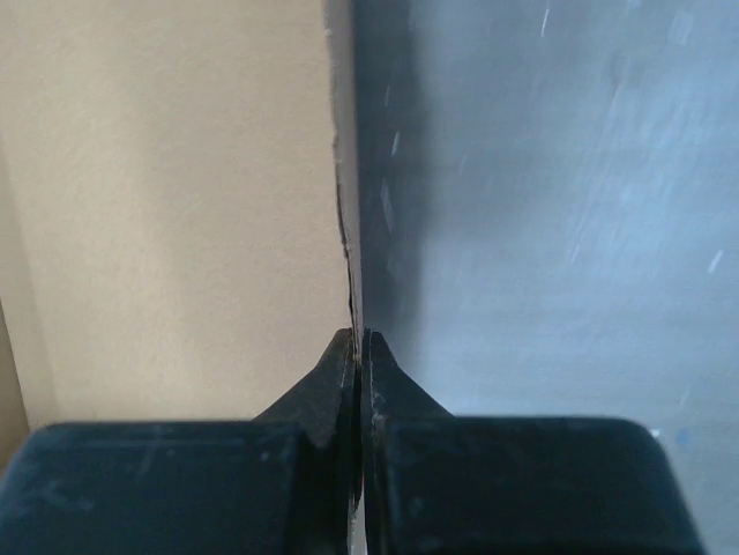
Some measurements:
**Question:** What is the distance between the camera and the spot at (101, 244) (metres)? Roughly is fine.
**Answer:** Depth: 0.21 m.

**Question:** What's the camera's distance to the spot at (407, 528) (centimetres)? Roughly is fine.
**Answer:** It's 3 cm away.

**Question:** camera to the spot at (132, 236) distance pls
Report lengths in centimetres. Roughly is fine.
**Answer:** It's roughly 20 cm from the lens.

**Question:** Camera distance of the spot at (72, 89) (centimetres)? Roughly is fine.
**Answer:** Maybe 18 cm.

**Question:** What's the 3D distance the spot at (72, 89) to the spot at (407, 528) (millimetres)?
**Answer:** Straight line: 218 mm.

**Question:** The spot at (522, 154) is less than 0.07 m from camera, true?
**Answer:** nope

